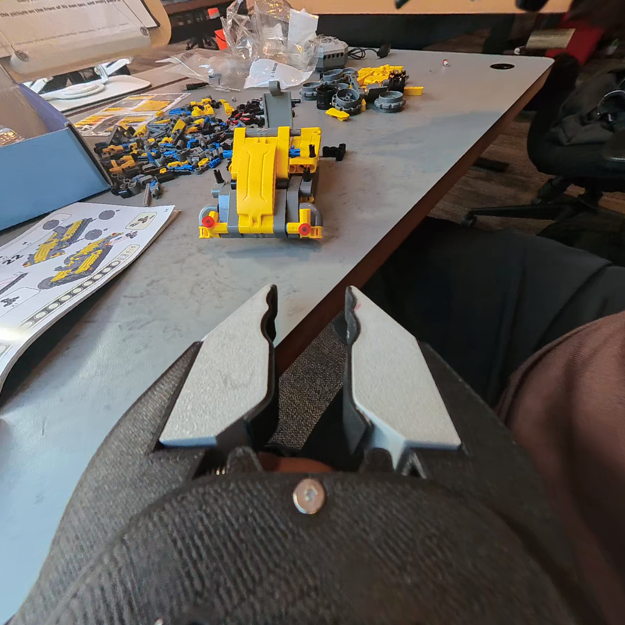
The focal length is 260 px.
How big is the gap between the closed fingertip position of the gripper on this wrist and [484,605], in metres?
0.13

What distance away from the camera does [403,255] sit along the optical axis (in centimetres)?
31.4

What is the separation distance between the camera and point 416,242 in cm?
31.8

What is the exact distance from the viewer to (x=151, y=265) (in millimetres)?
195

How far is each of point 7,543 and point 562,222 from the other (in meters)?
0.90

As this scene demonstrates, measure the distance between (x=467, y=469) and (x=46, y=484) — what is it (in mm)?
163

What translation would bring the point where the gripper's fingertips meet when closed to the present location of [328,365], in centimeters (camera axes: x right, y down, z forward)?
(5.4, 19.0, 71.9)

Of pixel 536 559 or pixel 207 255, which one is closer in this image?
pixel 536 559

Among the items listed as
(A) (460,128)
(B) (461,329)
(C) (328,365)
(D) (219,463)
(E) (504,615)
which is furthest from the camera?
(C) (328,365)

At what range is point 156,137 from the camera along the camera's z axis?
33.2cm

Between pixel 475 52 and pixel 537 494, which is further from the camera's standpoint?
pixel 475 52

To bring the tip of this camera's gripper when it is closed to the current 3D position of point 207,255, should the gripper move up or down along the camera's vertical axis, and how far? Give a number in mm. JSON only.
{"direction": "up", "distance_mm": 28}

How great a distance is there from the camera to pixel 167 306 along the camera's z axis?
170mm

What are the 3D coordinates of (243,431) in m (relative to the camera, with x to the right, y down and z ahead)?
(-0.017, 0.030, 0.067)

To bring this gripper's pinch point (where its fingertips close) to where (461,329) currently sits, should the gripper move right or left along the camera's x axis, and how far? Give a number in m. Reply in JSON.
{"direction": "right", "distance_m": 0.143}

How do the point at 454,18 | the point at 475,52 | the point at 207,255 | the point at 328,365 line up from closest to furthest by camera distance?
the point at 207,255
the point at 454,18
the point at 475,52
the point at 328,365

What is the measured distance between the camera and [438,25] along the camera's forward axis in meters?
0.52

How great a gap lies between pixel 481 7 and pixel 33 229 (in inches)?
28.90

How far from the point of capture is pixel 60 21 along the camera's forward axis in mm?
386

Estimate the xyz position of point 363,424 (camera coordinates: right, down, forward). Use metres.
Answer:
(0.014, 0.030, 0.069)

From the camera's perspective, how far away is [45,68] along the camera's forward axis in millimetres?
375

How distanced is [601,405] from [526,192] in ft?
5.43

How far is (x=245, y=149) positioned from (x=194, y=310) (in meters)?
0.12

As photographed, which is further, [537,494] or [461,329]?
[461,329]

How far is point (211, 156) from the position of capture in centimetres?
28.8

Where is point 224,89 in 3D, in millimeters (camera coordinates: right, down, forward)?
(-155, -390, 459)

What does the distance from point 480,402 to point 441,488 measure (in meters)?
0.03
